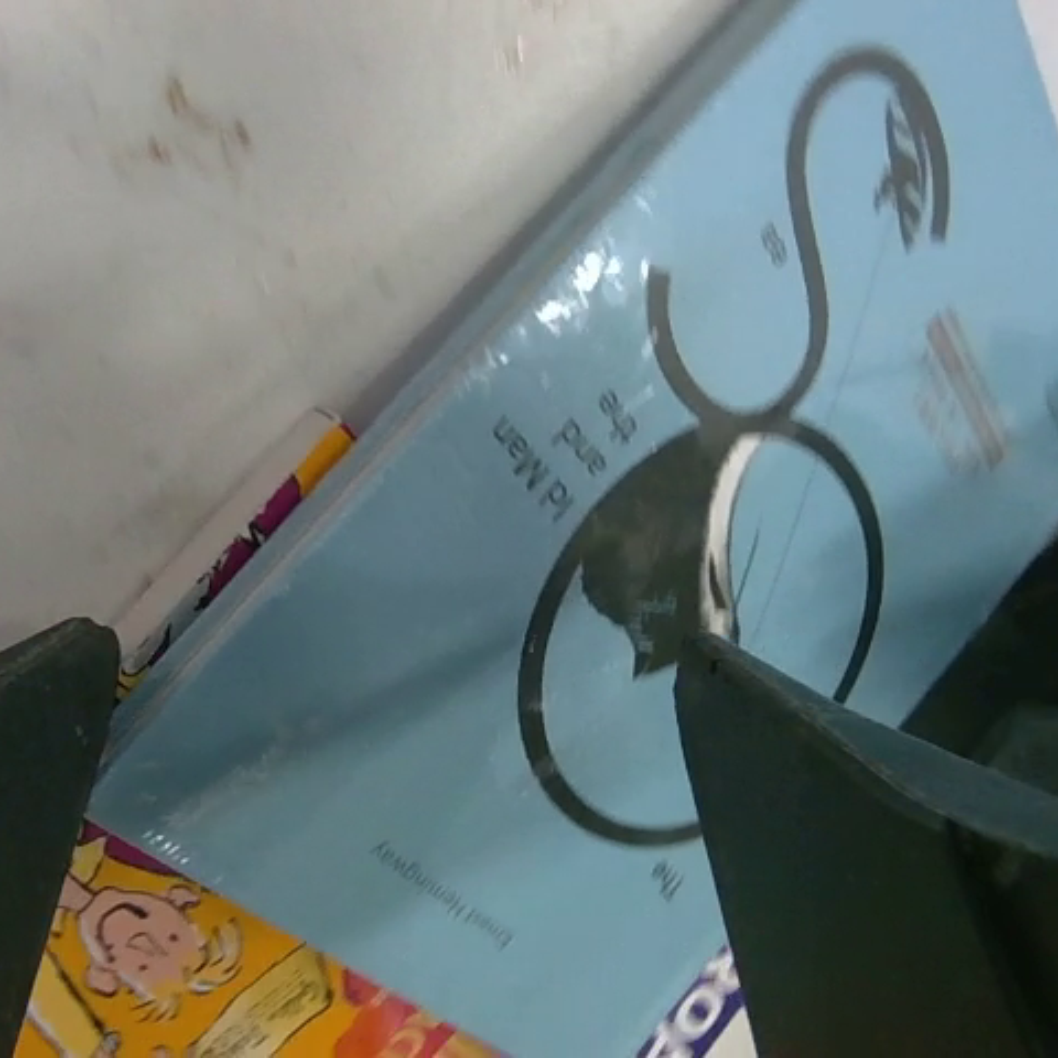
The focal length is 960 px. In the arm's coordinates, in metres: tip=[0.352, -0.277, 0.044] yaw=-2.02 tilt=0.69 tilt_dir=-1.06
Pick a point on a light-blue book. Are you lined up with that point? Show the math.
Light-blue book: pixel (757, 430)
Where the gripper would land if it went straight down: (385, 641)
Offset right in the picture ~ 0.076 m
Offset up in the picture ~ 0.027 m
Picture right, in the arm's axes = (cos(yaw), sin(yaw)) = (cos(-2.02), sin(-2.02)) = (-0.434, -0.901)
Picture up, in the arm's axes = (-sin(yaw), cos(yaw)) = (0.901, -0.434)
Move = offset right * picture right + offset up * picture up = 0.076 * (-0.434, -0.901) + 0.027 * (0.901, -0.434) = (-0.009, -0.080) m
New position = tip + move = (0.352, -0.277) + (-0.009, -0.080) = (0.343, -0.357) m
Distance to move = sqrt((-0.009)**2 + (-0.080)**2) = 0.081 m
Lined up (within 0.02 m)? 0.081 >= 0.02, so no
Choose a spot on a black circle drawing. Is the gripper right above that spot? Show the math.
Black circle drawing: pixel (646, 549)
Where the gripper would land if it went straight down: (385, 641)
Offset right in the picture ~ 0.051 m
Offset up in the picture ~ 0.007 m
Picture right, in the arm's axes = (cos(yaw), sin(yaw)) = (cos(-2.02), sin(-2.02)) = (-0.434, -0.901)
Picture up, in the arm's axes = (-sin(yaw), cos(yaw)) = (0.901, -0.434)
Move = offset right * picture right + offset up * picture up = 0.051 * (-0.434, -0.901) + 0.007 * (0.901, -0.434) = (-0.016, -0.049) m
New position = tip + move = (0.352, -0.277) + (-0.016, -0.049) = (0.336, -0.326) m
Distance to move = sqrt((-0.016)**2 + (-0.049)**2) = 0.052 m
Lined up (within 0.02 m)? 0.052 >= 0.02, so no
